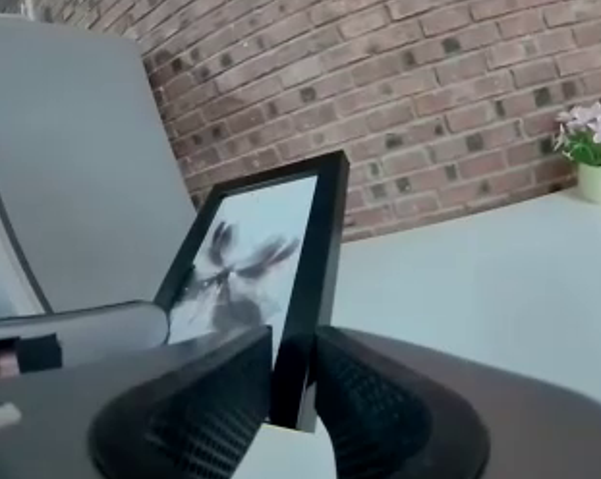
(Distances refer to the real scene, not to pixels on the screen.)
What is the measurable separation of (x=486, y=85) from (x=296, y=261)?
67.3 cm

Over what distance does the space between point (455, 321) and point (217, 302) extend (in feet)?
1.21

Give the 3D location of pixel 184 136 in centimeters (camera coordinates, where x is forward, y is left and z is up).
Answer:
(80.3, 35.3, 30.5)

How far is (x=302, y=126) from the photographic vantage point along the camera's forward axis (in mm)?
696

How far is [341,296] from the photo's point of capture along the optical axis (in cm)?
56.3

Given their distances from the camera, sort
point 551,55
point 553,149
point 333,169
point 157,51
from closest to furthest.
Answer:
point 333,169 < point 551,55 < point 553,149 < point 157,51

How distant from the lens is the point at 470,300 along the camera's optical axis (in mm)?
416

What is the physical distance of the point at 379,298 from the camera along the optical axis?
515 millimetres

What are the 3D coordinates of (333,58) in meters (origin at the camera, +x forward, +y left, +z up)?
(0.601, -0.080, 0.423)

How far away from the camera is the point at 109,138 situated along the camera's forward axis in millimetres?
563

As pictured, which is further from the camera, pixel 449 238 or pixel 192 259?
pixel 449 238

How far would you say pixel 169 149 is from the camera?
75.0 cm

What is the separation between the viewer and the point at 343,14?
547mm

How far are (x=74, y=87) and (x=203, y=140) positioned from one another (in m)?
0.38

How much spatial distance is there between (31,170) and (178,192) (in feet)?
1.30

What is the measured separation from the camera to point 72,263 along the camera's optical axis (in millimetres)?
462

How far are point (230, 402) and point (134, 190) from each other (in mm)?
666

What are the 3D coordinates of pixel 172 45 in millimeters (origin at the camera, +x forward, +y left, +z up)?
(686, 377, 554)

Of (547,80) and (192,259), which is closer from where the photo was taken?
(192,259)

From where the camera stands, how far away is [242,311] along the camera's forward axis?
0.14 m

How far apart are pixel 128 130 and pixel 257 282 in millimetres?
681

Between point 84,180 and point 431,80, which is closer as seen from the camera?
point 84,180

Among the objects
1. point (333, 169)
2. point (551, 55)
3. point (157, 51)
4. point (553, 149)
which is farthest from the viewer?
point (157, 51)
